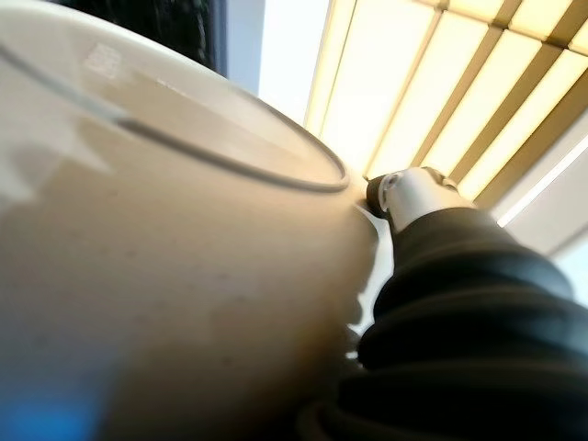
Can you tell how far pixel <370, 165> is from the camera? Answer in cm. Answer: Approx. 112.4 centimetres
